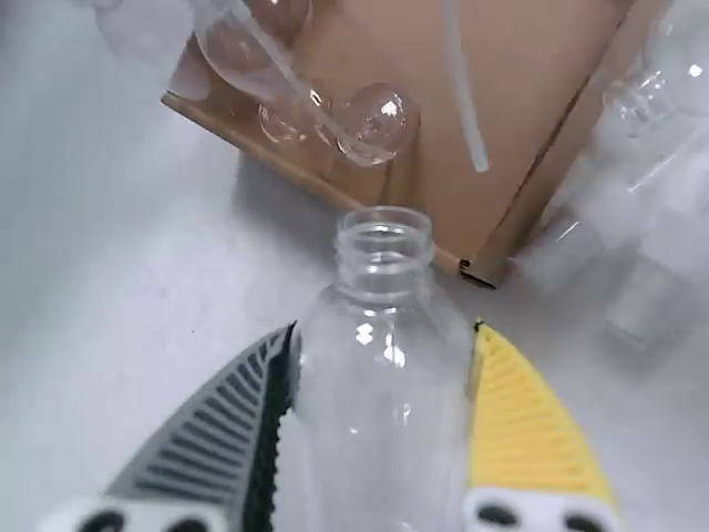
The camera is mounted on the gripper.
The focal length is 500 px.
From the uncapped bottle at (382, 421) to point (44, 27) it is 42.6 cm.
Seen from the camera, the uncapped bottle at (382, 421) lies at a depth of 13.1 cm.
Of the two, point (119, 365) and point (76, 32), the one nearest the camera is point (119, 365).
